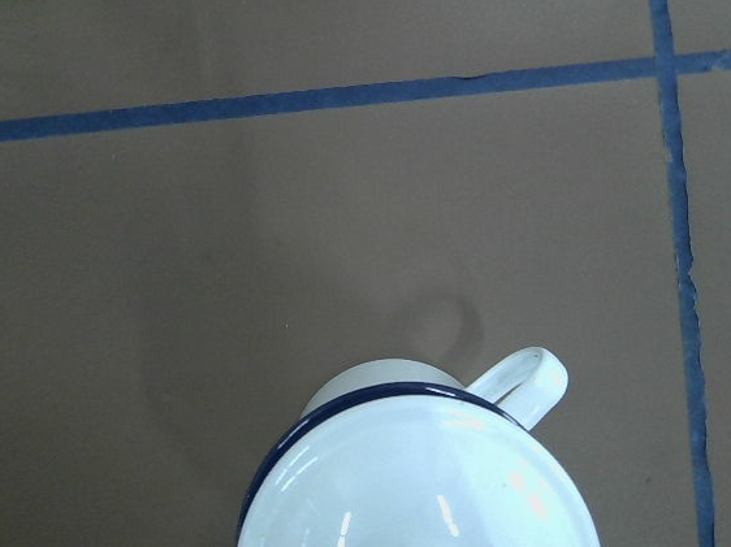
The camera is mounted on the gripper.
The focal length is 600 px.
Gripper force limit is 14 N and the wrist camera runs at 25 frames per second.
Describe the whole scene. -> A white enamel-look mug with a dark blue rim and a looped handle is partly in view at the bottom of the photo. It is over a plain brownish-grey surface with strips of blue tape crossing near the top right. Soft shadows fall on the surface.
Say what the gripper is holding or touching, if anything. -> No gripper fingers are visible, so I can't tell whether it is holding or touching anything.
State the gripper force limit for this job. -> 14 N
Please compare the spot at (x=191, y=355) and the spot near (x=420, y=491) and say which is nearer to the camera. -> spot near (x=420, y=491)
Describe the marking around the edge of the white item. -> A dark blue band runs around its rim.
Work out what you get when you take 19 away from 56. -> 37
